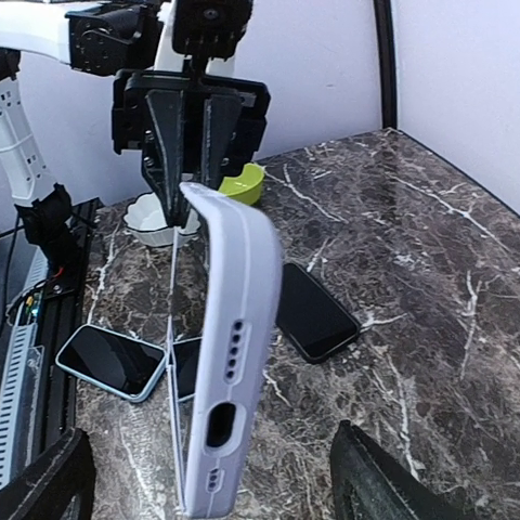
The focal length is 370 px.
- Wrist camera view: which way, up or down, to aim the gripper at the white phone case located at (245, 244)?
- Up
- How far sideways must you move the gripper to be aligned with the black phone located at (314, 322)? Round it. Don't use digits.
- Twelve centimetres right
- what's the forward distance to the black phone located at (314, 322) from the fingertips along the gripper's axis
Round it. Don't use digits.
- Twenty-eight centimetres
